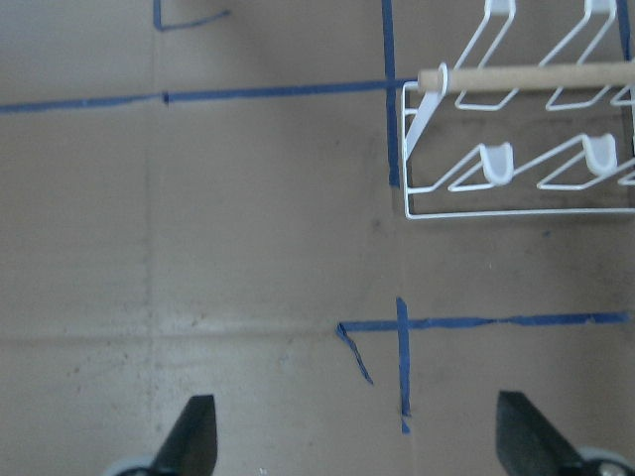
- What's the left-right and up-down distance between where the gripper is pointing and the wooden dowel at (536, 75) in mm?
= right 123 / up 144
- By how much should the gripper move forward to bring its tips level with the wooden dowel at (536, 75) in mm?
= 145
